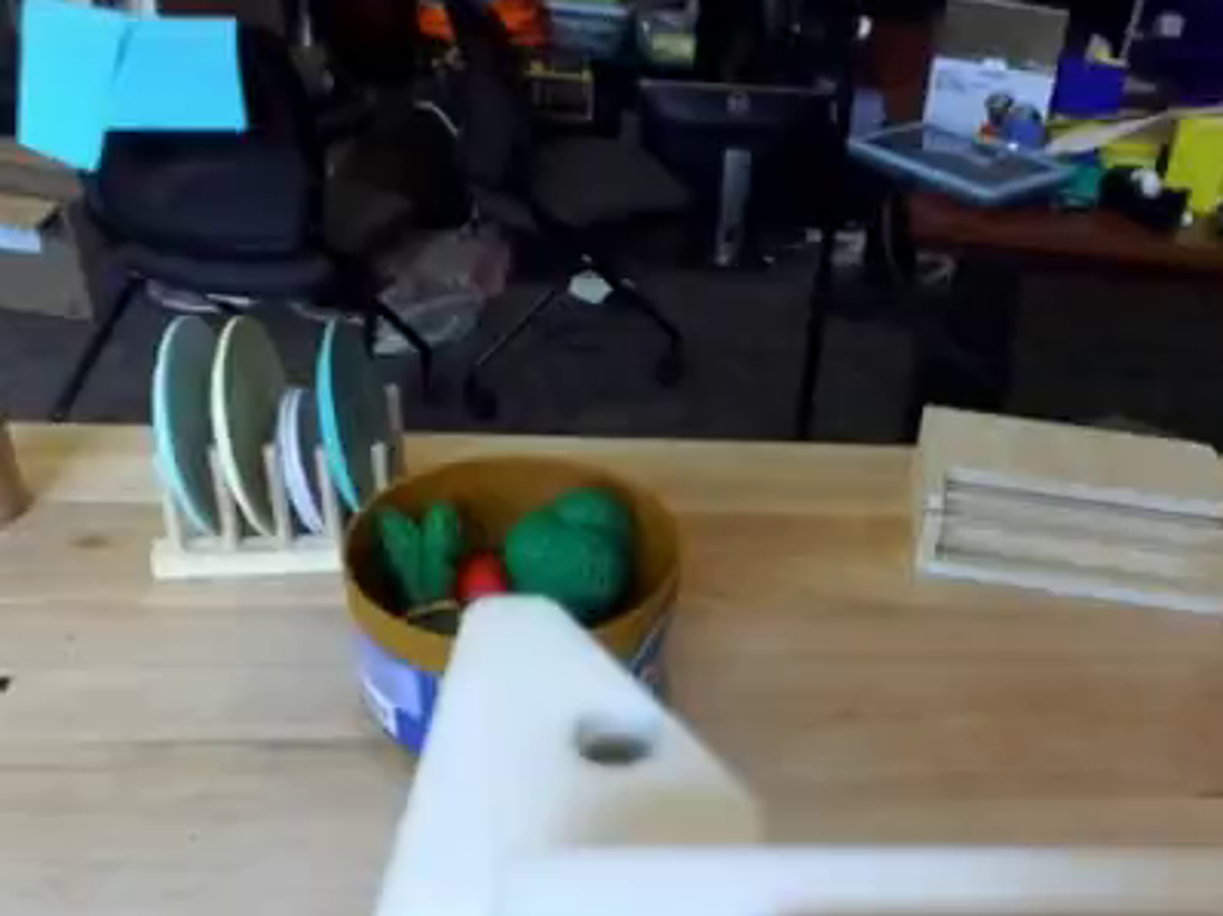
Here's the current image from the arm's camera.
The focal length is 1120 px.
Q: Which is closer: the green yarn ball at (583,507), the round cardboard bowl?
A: round cardboard bowl
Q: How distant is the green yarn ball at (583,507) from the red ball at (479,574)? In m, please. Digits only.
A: 0.054
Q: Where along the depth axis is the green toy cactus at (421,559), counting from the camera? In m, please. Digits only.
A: 0.471
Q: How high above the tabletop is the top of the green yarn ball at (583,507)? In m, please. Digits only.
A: 0.100
